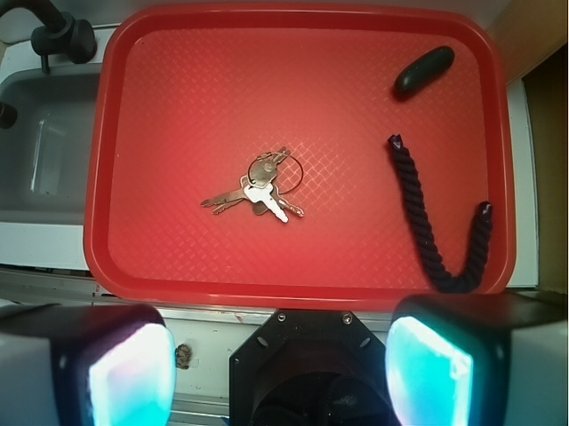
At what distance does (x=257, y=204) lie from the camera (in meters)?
0.314

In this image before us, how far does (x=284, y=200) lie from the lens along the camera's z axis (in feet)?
1.024

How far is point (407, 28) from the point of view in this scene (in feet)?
1.060

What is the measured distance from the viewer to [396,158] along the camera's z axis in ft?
1.010

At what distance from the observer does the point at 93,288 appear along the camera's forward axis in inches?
13.94

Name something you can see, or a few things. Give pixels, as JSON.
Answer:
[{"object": "grey sink basin", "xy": [39, 151]}, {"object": "thin wire ring", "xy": [301, 172]}, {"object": "red plastic tray", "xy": [293, 293]}]

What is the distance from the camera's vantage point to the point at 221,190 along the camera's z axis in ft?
1.039
